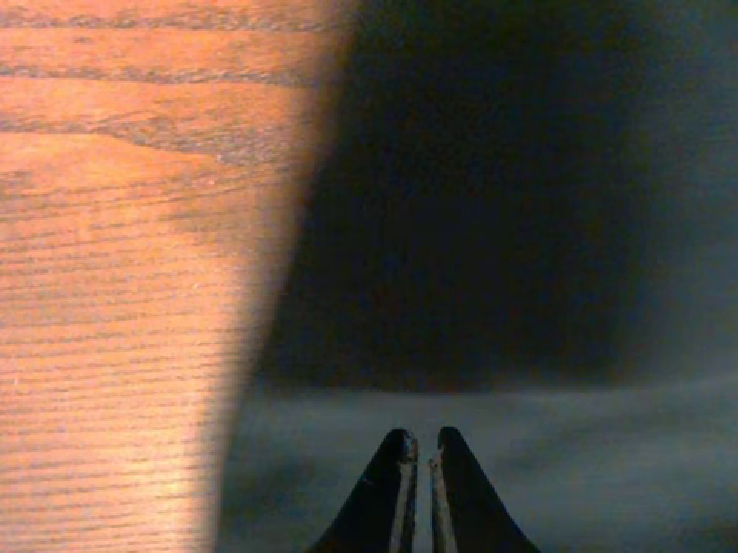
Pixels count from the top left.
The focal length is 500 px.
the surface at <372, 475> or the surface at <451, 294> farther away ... The surface at <451, 294>
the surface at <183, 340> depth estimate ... 0.154m
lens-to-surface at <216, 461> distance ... 0.158m
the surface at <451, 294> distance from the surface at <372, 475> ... 0.078m
